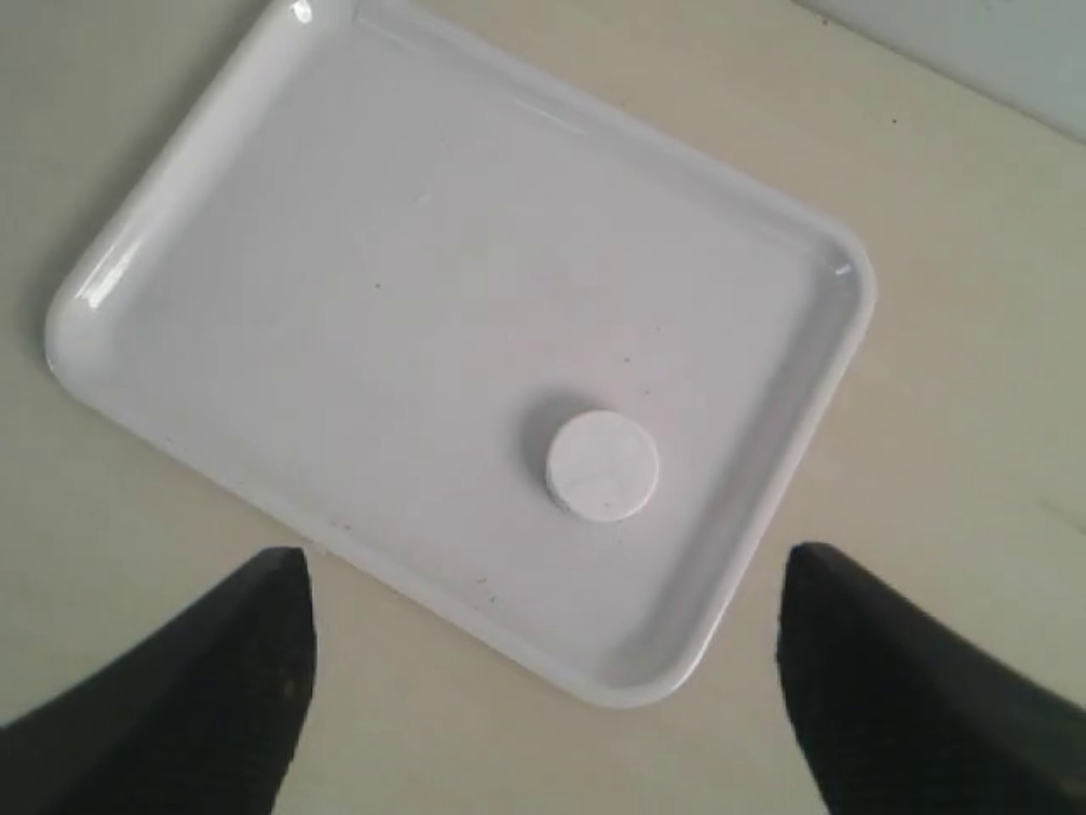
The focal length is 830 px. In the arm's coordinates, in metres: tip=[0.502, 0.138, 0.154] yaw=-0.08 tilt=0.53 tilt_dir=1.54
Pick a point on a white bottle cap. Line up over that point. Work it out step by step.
White bottle cap: pixel (601, 459)
Where the gripper would land: (550, 556)
Error right in the picture ≈ 0.018 m
Error up in the picture ≈ 0.034 m
Picture right, in the arm's axes = (cos(yaw), sin(yaw)) = (cos(-0.08), sin(-0.08)) = (0.997, -0.080)
Picture up, in the arm's axes = (-sin(yaw), cos(yaw)) = (0.080, 0.997)
Move = error right · picture right + error up · picture up = 0.018 · (0.997, -0.080) + 0.034 · (0.080, 0.997) = (0.021, 0.032) m
New position = tip + move = (0.502, 0.138) + (0.021, 0.032) = (0.523, 0.170) m
Distance to move = √(0.021² + 0.032²) = 0.038 m
Lined up to begin with (within 0.02 m)? 0.038 ≥ 0.02, so no
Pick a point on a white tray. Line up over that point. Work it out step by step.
White tray: pixel (397, 255)
Where the gripper would land: (550, 556)
Error right in the picture ≈ -0.059 m
Error up in the picture ≈ 0.112 m
Picture right, in the arm's axes = (cos(yaw), sin(yaw)) = (cos(-0.08), sin(-0.08)) = (0.997, -0.080)
Picture up, in the arm's axes = (-sin(yaw), cos(yaw)) = (0.080, 0.997)
Move = error right · picture right + error up · picture up = -0.059 · (0.997, -0.080) + 0.112 · (0.080, 0.997) = (-0.050, 0.116) m
New position = tip + move = (0.502, 0.138) + (-0.050, 0.116) = (0.452, 0.254) m
Distance to move = √((-0.050)² + 0.116²) = 0.126 m
Lined up to begin with (within 0.02 m)? 0.126 ≥ 0.02, so no
